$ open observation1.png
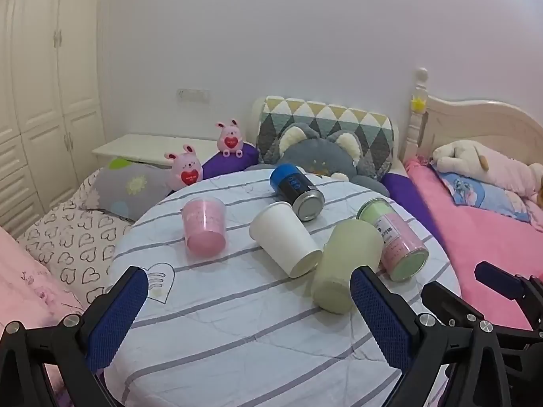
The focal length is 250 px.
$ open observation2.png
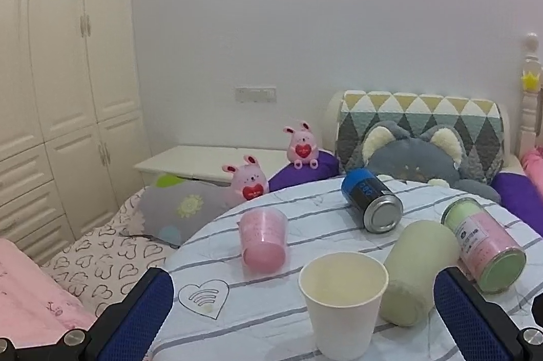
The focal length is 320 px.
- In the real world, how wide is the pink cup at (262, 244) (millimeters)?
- Around 57 millimetres.
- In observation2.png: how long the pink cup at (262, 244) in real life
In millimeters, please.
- Around 87 millimetres.
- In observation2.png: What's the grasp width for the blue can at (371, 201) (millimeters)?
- Around 56 millimetres.
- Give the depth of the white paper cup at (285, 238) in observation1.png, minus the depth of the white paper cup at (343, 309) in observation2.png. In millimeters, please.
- 88 millimetres.
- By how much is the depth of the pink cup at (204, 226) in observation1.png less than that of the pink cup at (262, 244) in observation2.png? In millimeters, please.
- 50 millimetres.
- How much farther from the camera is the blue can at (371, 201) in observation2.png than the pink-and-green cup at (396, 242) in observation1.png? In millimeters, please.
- 155 millimetres.
